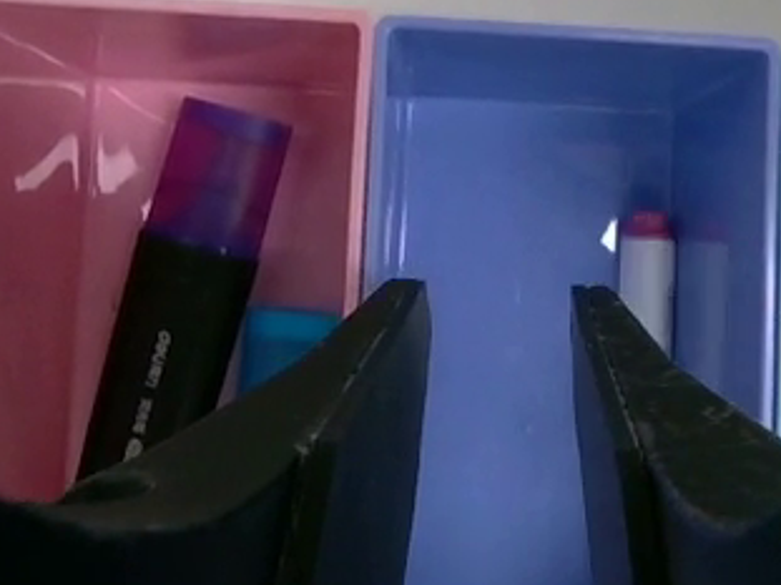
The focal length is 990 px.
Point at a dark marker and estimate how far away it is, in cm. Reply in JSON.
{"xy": [189, 269], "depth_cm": 21.9}
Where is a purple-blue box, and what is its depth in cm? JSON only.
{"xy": [480, 144], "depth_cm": 24.2}
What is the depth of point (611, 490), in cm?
8.4
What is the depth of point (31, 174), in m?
0.20
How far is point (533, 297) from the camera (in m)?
0.24
